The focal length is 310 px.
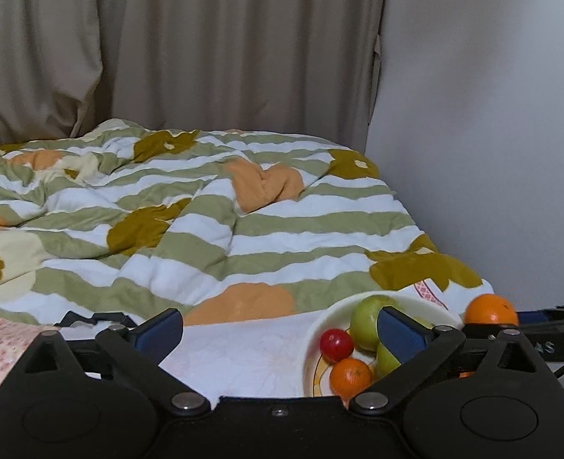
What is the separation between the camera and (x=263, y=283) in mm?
552

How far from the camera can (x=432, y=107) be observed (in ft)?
2.84

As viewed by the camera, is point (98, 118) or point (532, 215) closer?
point (532, 215)

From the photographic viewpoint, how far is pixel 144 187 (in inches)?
30.37

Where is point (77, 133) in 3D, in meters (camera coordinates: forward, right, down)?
(1.019, -0.825, -0.398)

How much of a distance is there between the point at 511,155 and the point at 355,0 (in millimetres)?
872

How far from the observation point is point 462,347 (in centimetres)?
8.5

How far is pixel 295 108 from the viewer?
1.30 meters

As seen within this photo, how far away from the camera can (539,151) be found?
1.695 ft

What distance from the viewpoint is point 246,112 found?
1.25 metres

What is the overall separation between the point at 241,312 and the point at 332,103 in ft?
3.65

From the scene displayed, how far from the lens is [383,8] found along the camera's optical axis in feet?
3.21

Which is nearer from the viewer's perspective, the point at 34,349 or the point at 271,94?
the point at 34,349

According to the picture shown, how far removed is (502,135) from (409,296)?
0.62 meters

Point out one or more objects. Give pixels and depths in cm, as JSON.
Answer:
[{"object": "small orange", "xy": [350, 376], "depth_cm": 22.8}, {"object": "cream bowl", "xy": [324, 321], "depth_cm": 26.9}, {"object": "small red fruit", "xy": [335, 344], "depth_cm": 25.3}, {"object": "white wall", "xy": [489, 137], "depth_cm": 66.5}, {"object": "striped flowered duvet", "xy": [218, 217], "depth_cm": 67.2}]

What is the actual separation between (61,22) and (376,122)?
4.253 ft

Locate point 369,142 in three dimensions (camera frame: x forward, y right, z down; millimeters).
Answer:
(1264, 375, -374)

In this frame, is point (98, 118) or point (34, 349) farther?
point (98, 118)
